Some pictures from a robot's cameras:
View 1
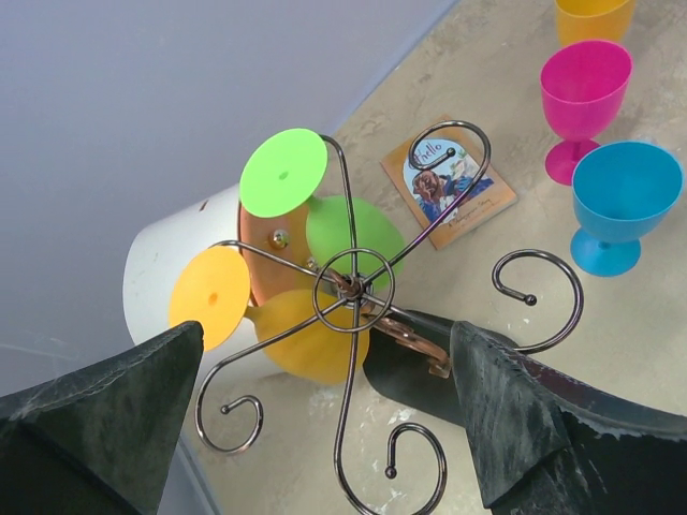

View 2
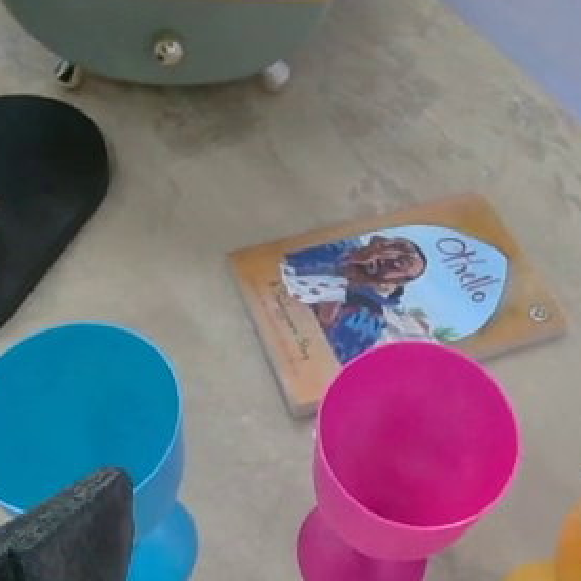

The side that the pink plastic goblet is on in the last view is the right.
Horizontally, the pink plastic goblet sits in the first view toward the right.
